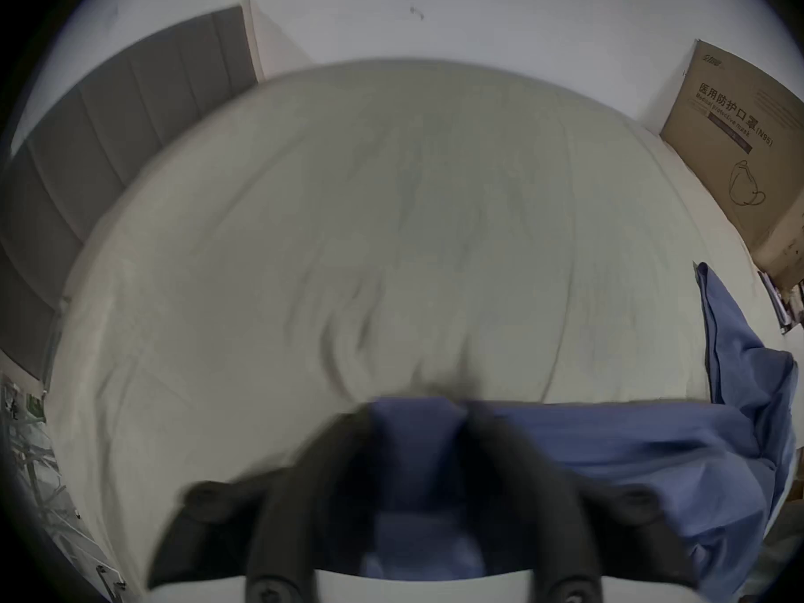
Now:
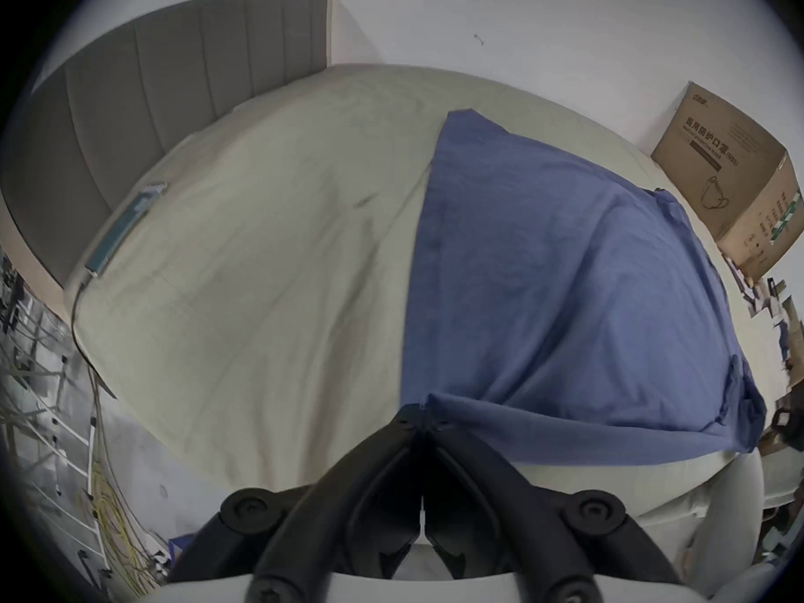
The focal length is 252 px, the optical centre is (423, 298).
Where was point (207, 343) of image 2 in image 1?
out of view
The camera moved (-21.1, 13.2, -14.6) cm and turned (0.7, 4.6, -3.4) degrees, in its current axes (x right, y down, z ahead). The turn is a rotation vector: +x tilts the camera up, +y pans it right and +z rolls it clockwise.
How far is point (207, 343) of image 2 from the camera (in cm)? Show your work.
Match in image 1: out of view, so can't triangulate
Depth by eye ≈ 12.3 cm
